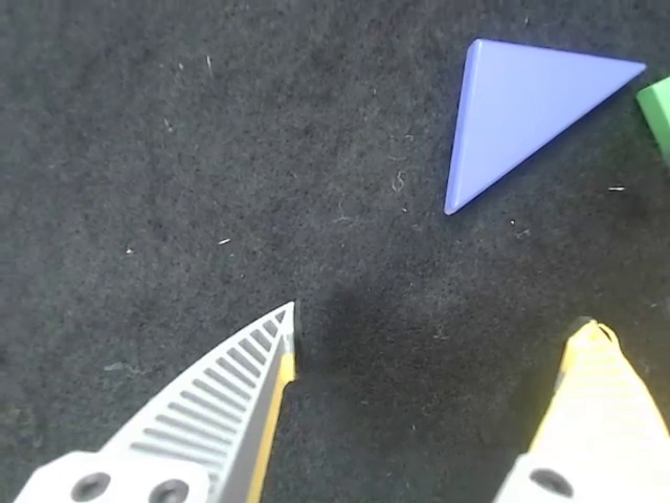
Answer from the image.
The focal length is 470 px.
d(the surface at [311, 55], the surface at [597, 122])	0.08 m
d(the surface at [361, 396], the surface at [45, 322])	0.10 m
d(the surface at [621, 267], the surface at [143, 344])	0.14 m
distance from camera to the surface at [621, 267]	0.14 m
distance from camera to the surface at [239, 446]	0.08 m
